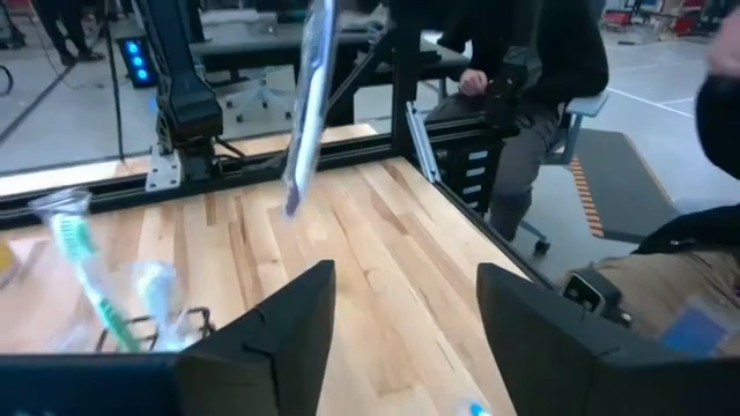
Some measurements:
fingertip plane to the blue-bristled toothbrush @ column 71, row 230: 0.119 meters.
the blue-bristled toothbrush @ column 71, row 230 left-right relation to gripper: Left.
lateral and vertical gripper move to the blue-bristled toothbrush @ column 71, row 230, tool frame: Left 0.202 meters; down 0.036 meters.
